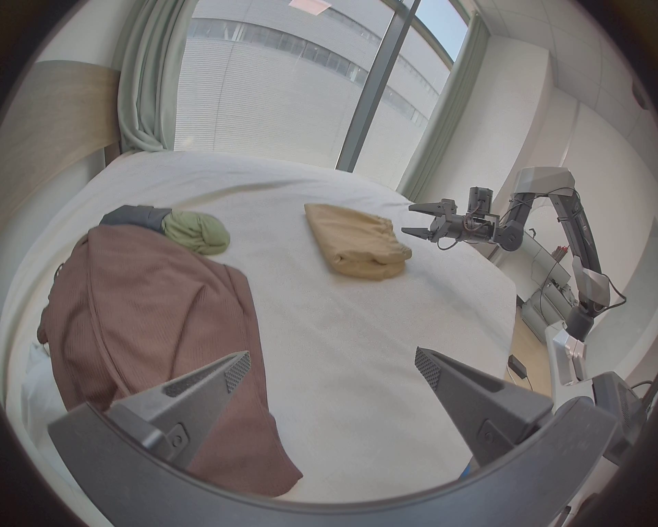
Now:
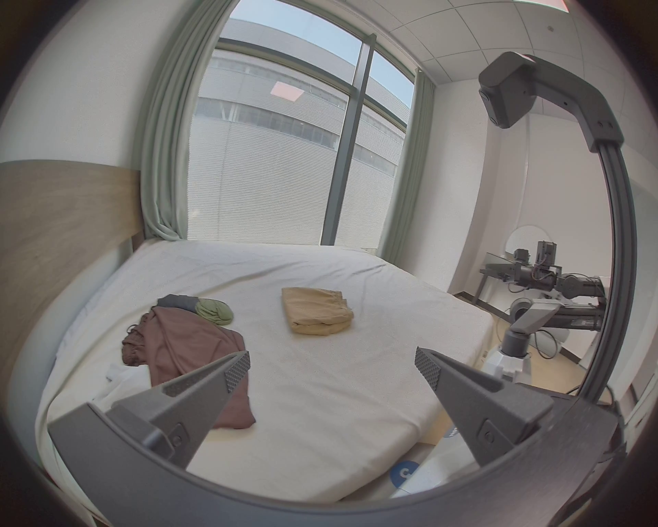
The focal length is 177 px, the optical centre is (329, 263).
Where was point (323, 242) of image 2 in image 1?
[339, 167]
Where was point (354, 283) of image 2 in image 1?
[390, 215]
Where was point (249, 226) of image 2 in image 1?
[253, 136]
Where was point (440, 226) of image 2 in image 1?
[470, 178]
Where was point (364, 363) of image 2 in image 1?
[436, 328]
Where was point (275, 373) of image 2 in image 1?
[316, 351]
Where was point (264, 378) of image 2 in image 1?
[298, 366]
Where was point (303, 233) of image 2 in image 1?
[318, 152]
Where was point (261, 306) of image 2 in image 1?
[275, 227]
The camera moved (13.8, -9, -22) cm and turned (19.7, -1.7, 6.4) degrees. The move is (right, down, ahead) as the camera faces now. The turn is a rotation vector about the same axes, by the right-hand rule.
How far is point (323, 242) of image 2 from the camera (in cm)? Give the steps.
In image 1: (339, 167)
Lens distortion: too large to triangulate
Depth by eye ≈ 187.1 cm
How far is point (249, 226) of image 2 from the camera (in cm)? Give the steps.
In image 1: (253, 136)
Lens distortion: too large to triangulate
Depth by eye ≈ 142.4 cm
